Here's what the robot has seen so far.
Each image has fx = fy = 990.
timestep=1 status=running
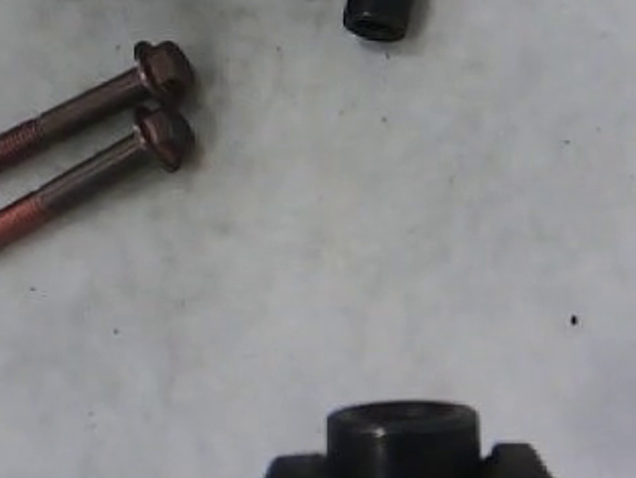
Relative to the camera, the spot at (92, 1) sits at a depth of 0.299 m.
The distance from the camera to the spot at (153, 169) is 0.283 m.
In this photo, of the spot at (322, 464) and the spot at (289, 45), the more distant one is the spot at (289, 45).
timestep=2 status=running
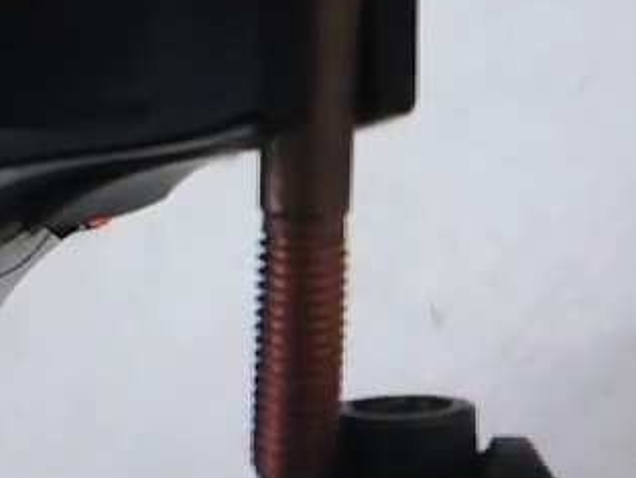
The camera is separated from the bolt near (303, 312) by 0.101 m.
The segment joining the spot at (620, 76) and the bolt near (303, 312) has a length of 0.399 m.
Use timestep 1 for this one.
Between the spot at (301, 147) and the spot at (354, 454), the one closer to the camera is the spot at (354, 454).
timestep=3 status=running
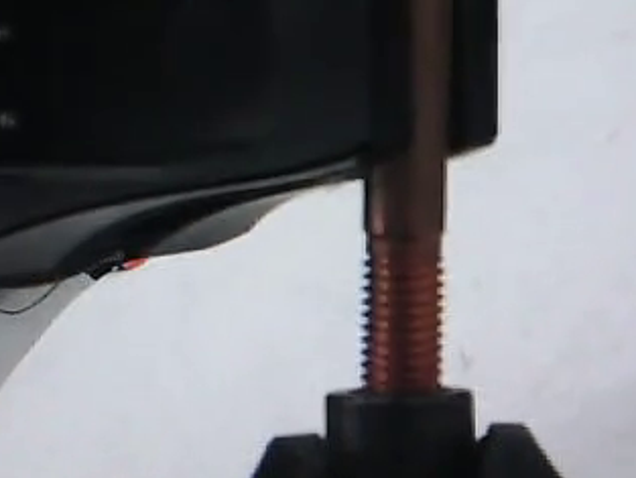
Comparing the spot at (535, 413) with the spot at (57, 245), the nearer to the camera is the spot at (57, 245).
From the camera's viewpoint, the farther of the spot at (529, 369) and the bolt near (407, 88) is the spot at (529, 369).
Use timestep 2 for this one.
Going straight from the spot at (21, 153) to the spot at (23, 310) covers 0.562 m.
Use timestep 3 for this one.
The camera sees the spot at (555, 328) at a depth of 0.428 m.
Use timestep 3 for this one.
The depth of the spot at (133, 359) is 0.600 m.
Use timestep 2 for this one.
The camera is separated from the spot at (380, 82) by 0.103 m.
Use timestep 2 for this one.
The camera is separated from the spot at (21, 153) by 0.109 m.
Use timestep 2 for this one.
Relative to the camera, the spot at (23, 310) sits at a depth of 0.647 m.
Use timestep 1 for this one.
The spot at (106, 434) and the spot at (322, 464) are 0.168 m apart.
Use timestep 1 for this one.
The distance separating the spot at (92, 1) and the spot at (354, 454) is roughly 0.225 m.
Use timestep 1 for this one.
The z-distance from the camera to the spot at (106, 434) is 0.270 m.
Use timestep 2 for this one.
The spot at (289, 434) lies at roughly 0.103 m from the camera.
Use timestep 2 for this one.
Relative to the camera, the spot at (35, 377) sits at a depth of 0.590 m.
